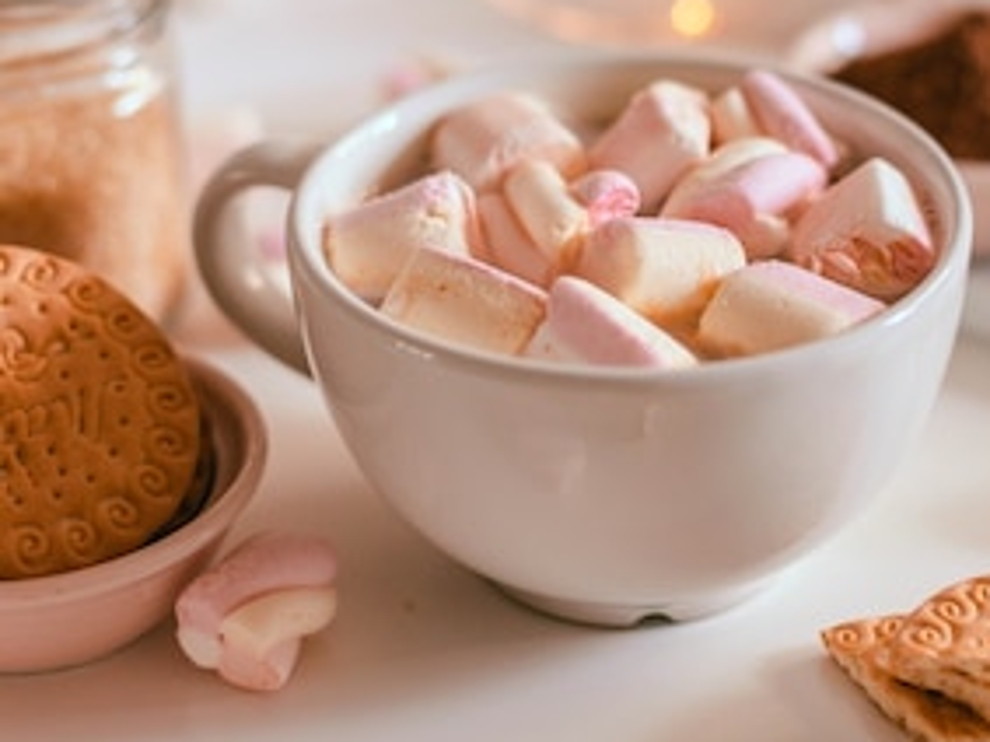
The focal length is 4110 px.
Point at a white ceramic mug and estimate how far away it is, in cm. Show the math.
Position in the image: (592, 435)
Edge pixels: (208, 281), (914, 442)
Apparent span = sqrt((914 - 208)^2 + (442 - 281)^2) = 724 px
True span ≈ 12.5 cm
Depth = focal length * true span / apparent span = 4110 * 12.5 / 724 = 71.0 cm
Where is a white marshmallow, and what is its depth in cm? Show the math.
Position in the image: (778, 309)
Edge pixels: (701, 320), (879, 299)
Apparent span = sqrt((879 - 701)^2 + (320 - 299)^2) = 179 px
True span ≈ 3.1 cm
Depth = focal length * true span / apparent span = 4110 * 3.1 / 179 = 71.2 cm
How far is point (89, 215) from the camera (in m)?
0.813
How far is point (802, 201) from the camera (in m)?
0.749
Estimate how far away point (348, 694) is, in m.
0.731
